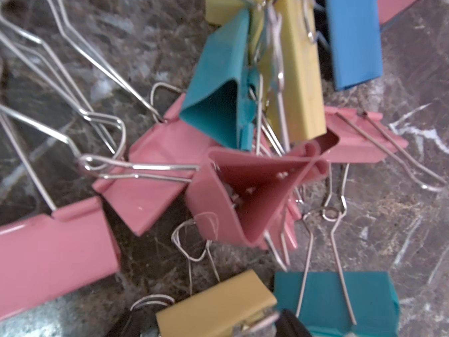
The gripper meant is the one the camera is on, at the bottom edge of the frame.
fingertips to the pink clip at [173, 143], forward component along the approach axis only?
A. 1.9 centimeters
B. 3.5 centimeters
A. 1.9 centimeters
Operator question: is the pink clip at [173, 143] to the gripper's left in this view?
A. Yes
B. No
A. Yes
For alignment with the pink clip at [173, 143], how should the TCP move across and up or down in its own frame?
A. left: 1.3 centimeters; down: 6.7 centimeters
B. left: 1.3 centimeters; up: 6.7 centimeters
B. left: 1.3 centimeters; up: 6.7 centimeters
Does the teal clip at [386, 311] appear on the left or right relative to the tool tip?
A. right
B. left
A. right
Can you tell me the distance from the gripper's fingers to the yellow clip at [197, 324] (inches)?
0.3 inches
